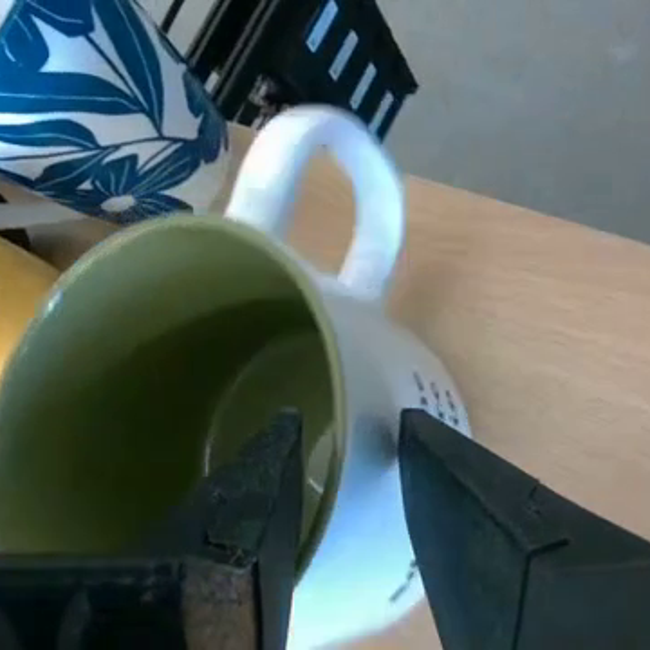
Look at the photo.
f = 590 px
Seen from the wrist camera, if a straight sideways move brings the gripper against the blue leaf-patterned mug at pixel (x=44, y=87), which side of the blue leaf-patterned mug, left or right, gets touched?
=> Right.
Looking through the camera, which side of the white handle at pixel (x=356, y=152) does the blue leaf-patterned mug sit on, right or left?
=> Left.
